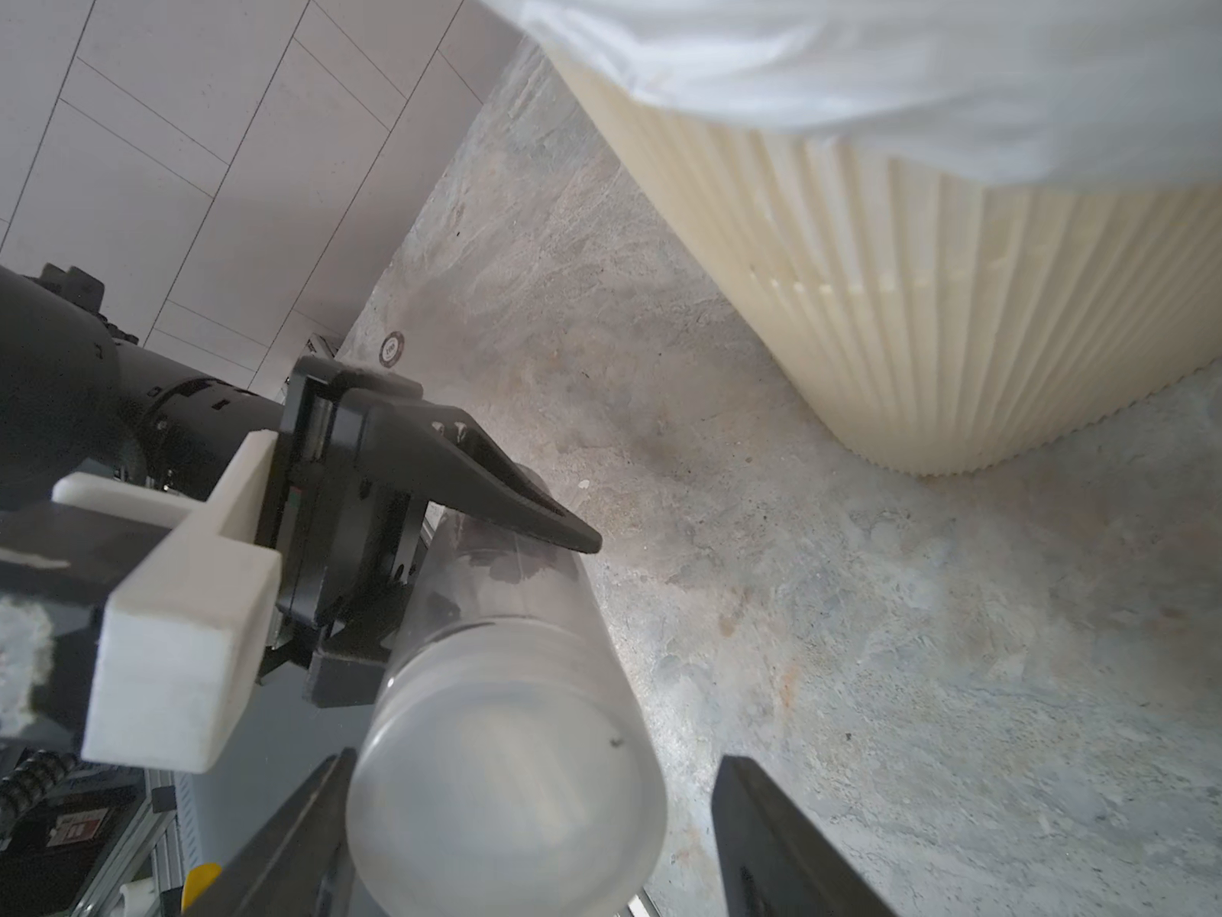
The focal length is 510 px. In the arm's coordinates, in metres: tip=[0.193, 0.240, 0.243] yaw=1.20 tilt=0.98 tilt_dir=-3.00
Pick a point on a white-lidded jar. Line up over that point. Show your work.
White-lidded jar: at (505, 632)
Going straight down, the gripper lands at: (799, 721)
Offset right in the image: about -0.004 m
Offset up in the image: about 0.024 m
Image right, in the arm's axes = (cos(yaw), sin(yaw)) = (cos(1.20), sin(1.20)) = (0.362, 0.932)
Image up, in the arm's axes = (-sin(yaw), cos(yaw)) = (-0.932, 0.362)
Move = offset right * image right + offset up * image up = -0.004 * (0.362, 0.932) + 0.024 * (-0.932, 0.362) = (-0.024, 0.005) m
Goal = tip + move = (0.193, 0.240) + (-0.024, 0.005) = (0.169, 0.245) m
Distance to move = sqrt((-0.024)^2 + 0.005^2) = 0.025 m
Lined up already (within 0.02 m)? 0.025 >= 0.02, so no
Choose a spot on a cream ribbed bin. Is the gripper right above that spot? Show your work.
Cream ribbed bin: at (968, 316)
Going straight down, the gripper lands at: (799, 721)
Offset right in the image: about 0.083 m
Offset up in the image: about 0.089 m
Image right, in the arm's axes = (cos(yaw), sin(yaw)) = (cos(1.20), sin(1.20)) = (0.362, 0.932)
Image up, in the arm's axes = (-sin(yaw), cos(yaw)) = (-0.932, 0.362)
Move = offset right * image right + offset up * image up = 0.083 * (0.362, 0.932) + 0.089 * (-0.932, 0.362) = (-0.053, 0.110) m
Goal = tip + move = (0.193, 0.240) + (-0.053, 0.110) = (0.140, 0.350) m
Distance to move = sqrt((-0.053)^2 + 0.110^2) = 0.122 m
Lined up (within 0.02 m)? 0.122 >= 0.02, so no
